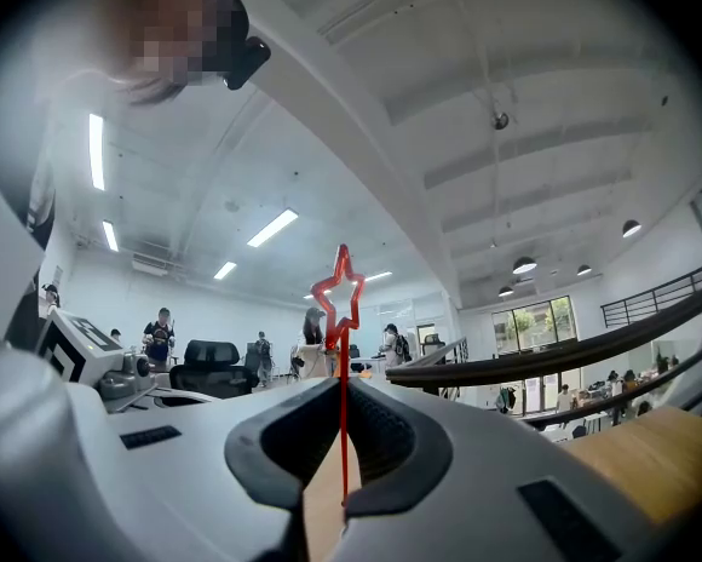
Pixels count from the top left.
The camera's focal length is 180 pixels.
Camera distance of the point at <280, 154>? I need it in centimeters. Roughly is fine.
237 cm from the camera.
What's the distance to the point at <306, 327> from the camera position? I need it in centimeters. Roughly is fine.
I'd estimate 222 cm.
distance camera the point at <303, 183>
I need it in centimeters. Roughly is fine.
Around 299 cm.
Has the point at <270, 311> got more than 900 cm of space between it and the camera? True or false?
False
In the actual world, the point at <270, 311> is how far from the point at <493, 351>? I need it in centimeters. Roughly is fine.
Close to 888 cm.
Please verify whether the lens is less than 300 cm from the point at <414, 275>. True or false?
False
